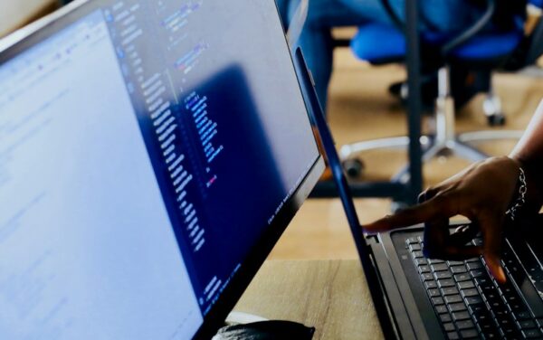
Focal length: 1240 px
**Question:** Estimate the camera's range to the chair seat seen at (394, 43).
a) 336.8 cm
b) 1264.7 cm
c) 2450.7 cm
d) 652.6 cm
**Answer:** a

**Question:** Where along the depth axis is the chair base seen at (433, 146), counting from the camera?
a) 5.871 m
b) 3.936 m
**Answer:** b

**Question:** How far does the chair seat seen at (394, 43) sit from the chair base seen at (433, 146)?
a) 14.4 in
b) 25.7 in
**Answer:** b

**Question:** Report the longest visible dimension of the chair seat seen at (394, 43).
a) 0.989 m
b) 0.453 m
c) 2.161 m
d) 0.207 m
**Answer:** b

